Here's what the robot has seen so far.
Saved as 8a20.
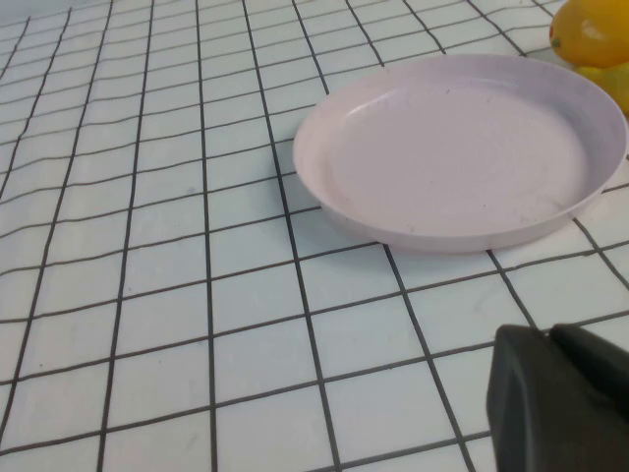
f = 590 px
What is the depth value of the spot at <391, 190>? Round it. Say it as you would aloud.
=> fourteen inches
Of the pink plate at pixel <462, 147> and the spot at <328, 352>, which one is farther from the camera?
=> the pink plate at pixel <462, 147>
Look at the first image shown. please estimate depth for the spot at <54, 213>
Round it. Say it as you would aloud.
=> sixteen inches
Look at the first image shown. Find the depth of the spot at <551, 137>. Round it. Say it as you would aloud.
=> fourteen inches
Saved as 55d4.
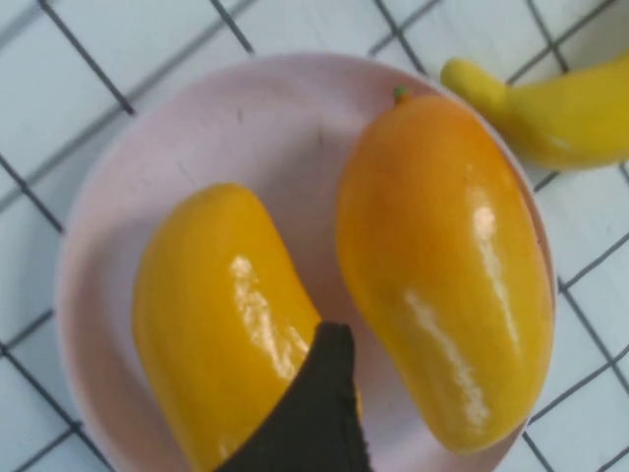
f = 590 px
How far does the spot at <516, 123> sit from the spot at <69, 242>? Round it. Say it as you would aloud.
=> seven inches
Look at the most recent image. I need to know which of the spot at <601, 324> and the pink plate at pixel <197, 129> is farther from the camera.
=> the spot at <601, 324>
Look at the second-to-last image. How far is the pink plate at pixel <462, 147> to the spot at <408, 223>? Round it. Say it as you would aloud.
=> three inches
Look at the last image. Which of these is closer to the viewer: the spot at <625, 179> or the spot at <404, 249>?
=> the spot at <404, 249>
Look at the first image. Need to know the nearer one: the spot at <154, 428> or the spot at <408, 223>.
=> the spot at <154, 428>
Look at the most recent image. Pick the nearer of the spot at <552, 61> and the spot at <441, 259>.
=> the spot at <441, 259>
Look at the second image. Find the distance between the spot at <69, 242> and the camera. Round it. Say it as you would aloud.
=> nine inches
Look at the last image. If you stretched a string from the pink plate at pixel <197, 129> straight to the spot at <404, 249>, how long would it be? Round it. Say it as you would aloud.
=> four inches
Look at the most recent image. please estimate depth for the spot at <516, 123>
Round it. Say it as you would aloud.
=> nine inches
